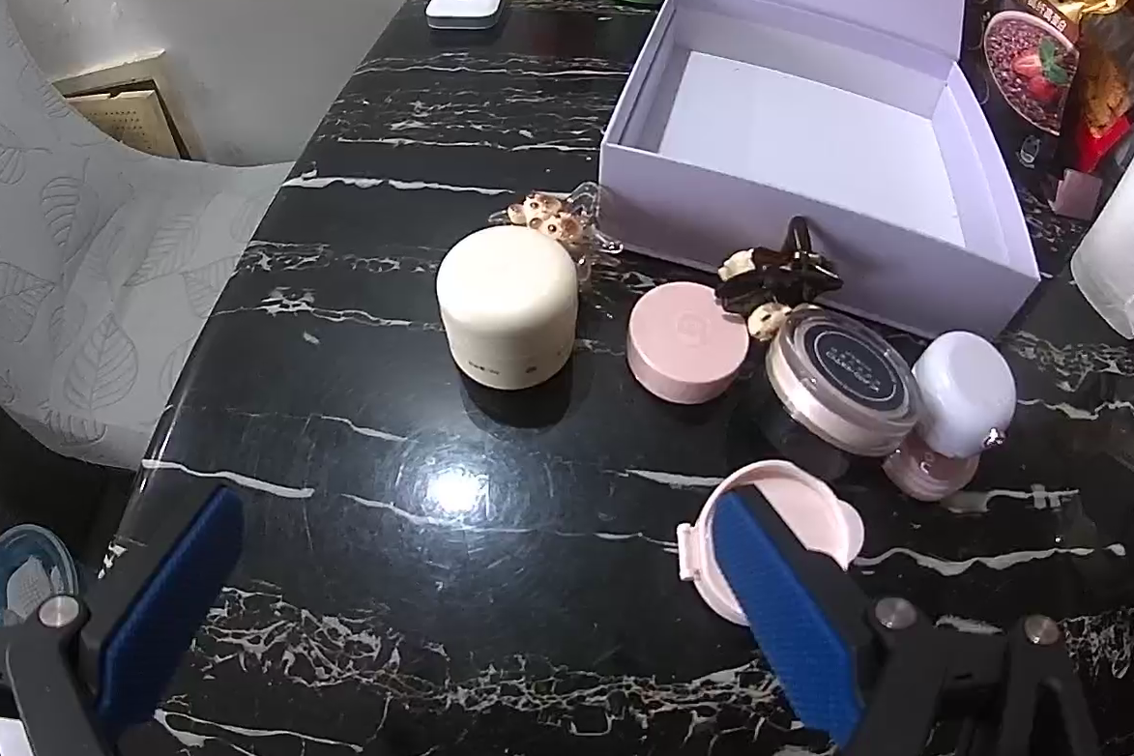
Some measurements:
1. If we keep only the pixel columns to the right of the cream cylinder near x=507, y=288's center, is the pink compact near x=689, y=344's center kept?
Yes.
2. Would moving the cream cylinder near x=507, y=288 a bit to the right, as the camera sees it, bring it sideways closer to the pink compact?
Yes.
